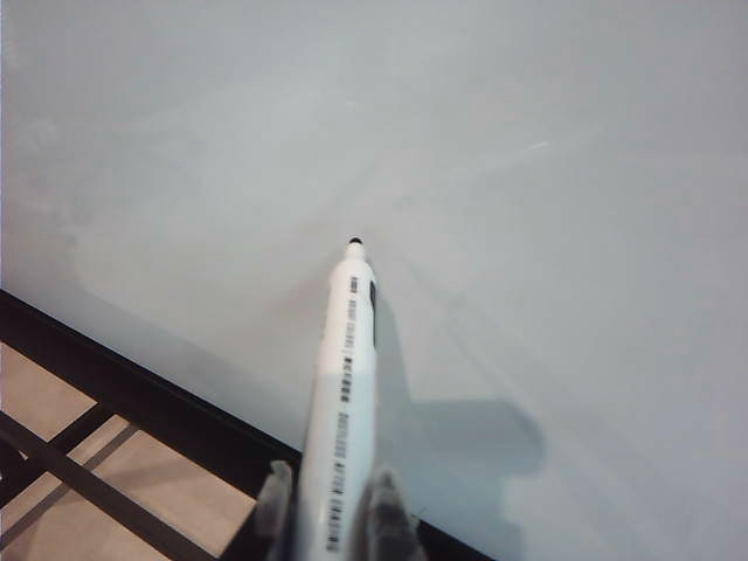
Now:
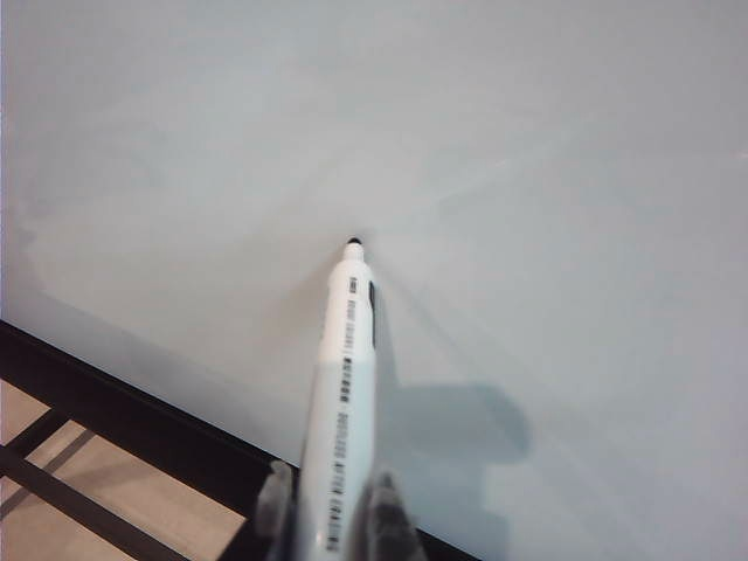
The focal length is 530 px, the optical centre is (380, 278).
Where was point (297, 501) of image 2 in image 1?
on the gripper
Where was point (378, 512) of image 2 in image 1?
on the gripper
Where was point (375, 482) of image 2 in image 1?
on the gripper
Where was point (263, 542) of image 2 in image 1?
on the gripper
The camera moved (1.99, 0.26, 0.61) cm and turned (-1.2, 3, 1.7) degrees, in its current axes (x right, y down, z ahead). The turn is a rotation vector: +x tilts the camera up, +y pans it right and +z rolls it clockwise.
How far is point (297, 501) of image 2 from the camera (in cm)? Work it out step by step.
Same point in image 1: it moves with the camera, so can't triangulate
Depth by eye ≈ 8.9 cm
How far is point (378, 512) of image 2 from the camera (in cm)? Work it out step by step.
Same point in image 1: it moves with the camera, so can't triangulate
Depth by eye ≈ 8.4 cm
